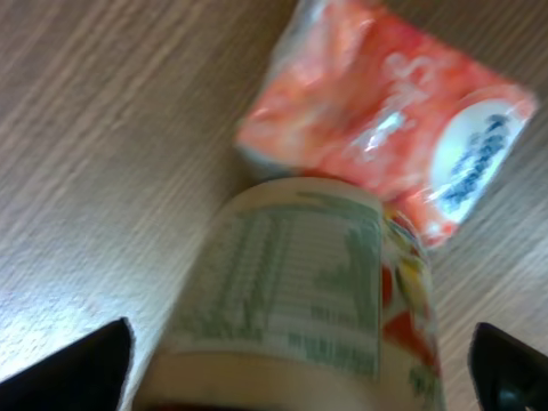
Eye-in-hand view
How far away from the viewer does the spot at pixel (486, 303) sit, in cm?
Somewhere near 14.6 cm.
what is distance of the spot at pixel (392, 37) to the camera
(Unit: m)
The depth is 0.101 m.
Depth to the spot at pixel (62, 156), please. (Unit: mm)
Approximately 132 mm.
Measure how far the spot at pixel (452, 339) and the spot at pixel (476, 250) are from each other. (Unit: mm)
~40 mm
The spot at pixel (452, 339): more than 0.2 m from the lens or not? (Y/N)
N.
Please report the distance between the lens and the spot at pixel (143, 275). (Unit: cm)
It's roughly 14.2 cm from the lens.
